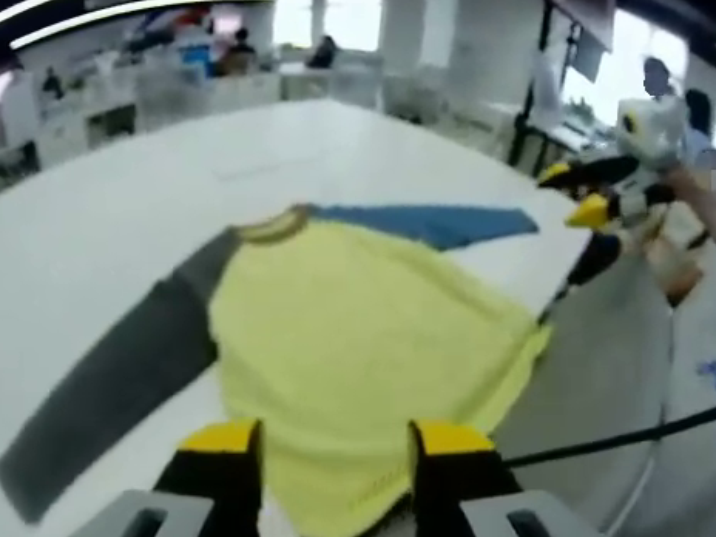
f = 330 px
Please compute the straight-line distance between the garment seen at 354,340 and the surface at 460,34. ~532.5 centimeters
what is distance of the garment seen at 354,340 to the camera ~33.5 centimeters
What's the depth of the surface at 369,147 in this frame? ~82.6 centimeters
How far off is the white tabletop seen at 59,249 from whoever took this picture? ~38.5 centimeters
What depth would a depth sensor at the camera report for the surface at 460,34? ~388.3 centimeters
